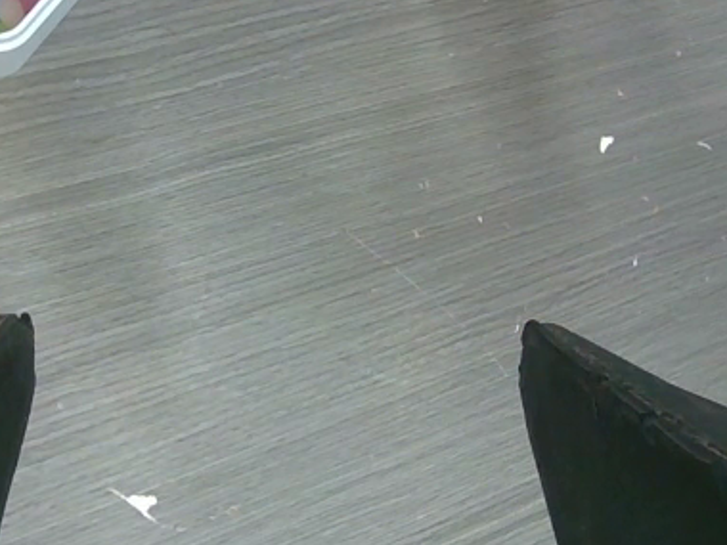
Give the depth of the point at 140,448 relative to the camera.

33.5 centimeters

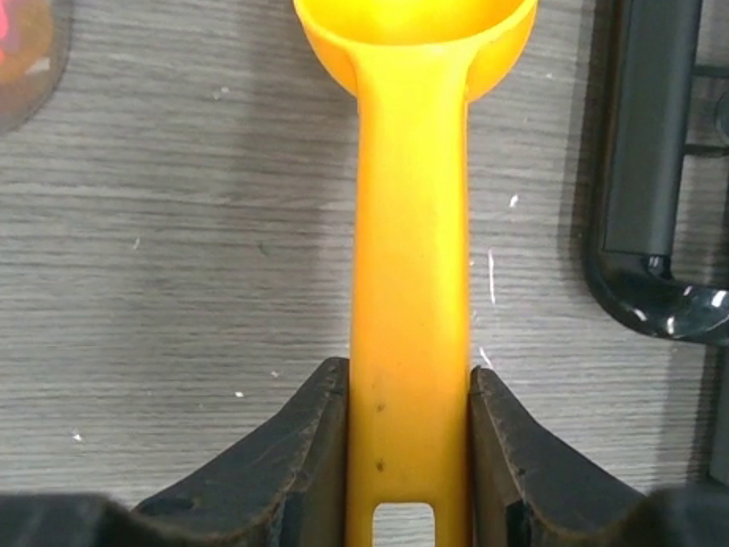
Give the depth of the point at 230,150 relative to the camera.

19.9 centimeters

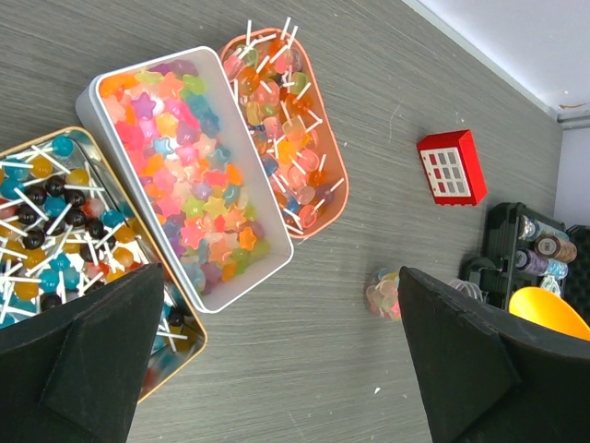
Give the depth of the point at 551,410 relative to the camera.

6.5 centimeters

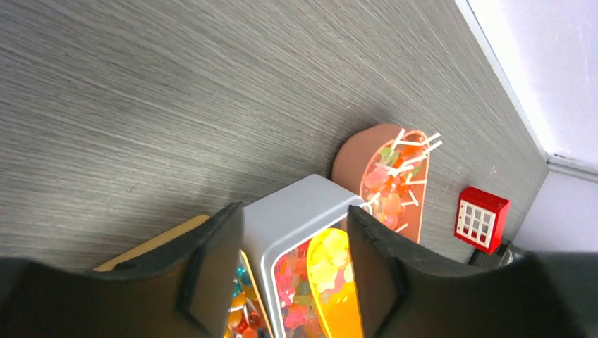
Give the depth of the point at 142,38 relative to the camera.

16.5 centimeters

